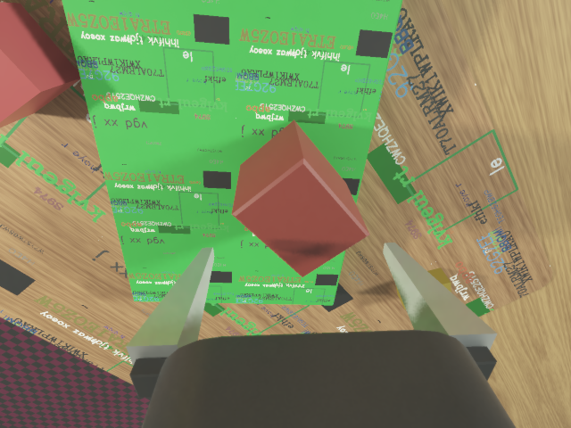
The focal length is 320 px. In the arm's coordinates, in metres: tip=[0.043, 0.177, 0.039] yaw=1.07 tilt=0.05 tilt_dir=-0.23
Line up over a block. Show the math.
Block: at (297, 201)
Going straight down, the gripper lands at: (297, 234)
Gap right in the image ≈ -0.001 m
Gap up in the image ≈ 0.018 m
Image right, in the arm's axes = (cos(yaw), sin(yaw)) = (cos(1.07), sin(1.07)) = (0.480, 0.877)
Image up, in the arm's axes = (-sin(yaw), cos(yaw)) = (-0.877, 0.480)
Move = gap right × image right + gap up × image up = -0.001 × (0.480, 0.877) + 0.018 × (-0.877, 0.480) = (-0.016, 0.008) m
New position = tip + move = (0.043, 0.177) + (-0.016, 0.008) = (0.027, 0.185) m
Length of the move = √((-0.016)² + 0.008²) = 0.018 m
Already lined up (within 0.02 m)? 0.018 < 0.02, so yes
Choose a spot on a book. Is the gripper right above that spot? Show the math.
Book: at (216, 112)
Going straight down, the gripper lands at: (297, 234)
Gap right in the image ≈ -0.043 m
Gap up in the image ≈ 0.044 m
Image right, in the arm's axes = (cos(yaw), sin(yaw)) = (cos(1.07), sin(1.07)) = (0.480, 0.877)
Image up, in the arm's axes = (-sin(yaw), cos(yaw)) = (-0.877, 0.480)
Move = gap right × image right + gap up × image up = -0.043 × (0.480, 0.877) + 0.044 × (-0.877, 0.480) = (-0.059, -0.017) m
New position = tip + move = (0.043, 0.177) + (-0.059, -0.017) = (-0.016, 0.160) m
Length of the move = √((-0.059)² + (-0.017)²) = 0.061 m
Lined up (within 0.02 m)? 0.061 ≥ 0.02, so no
